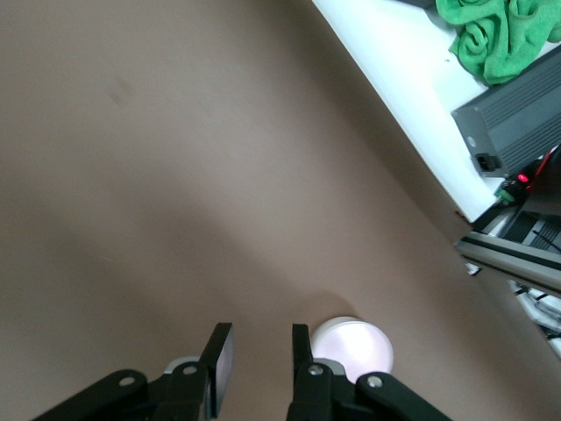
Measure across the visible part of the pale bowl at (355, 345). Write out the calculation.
True size ~ 12.7 cm
Opposite edges: (318, 327), (391, 370)
Size in the image = sqrt((391 - 318)**2 + (370 - 327)**2) = 85 px
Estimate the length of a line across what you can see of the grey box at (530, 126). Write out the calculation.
True size ~ 11.7 cm
Opposite edges: (504, 84), (545, 151)
Size in the image = sqrt((545 - 504)**2 + (151 - 84)**2) = 79 px
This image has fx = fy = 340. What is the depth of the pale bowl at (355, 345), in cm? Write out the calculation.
Distance from the camera = focal length * true size / size in the image = 340 * 12.7 / 85 = 50.8 cm
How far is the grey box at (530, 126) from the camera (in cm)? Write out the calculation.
Distance from the camera = focal length * true size / size in the image = 340 * 11.7 / 79 = 50.4 cm
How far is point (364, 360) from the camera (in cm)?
51.0
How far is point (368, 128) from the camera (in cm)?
50.1
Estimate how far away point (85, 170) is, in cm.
45.3
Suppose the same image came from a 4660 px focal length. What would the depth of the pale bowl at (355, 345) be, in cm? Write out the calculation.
Distance from the camera = focal length * true size / size in the image = 4660 * 12.7 / 85 = 696.3 cm
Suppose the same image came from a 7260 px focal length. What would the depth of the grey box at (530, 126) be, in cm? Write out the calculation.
Distance from the camera = focal length * true size / size in the image = 7260 * 11.7 / 79 = 1075.2 cm
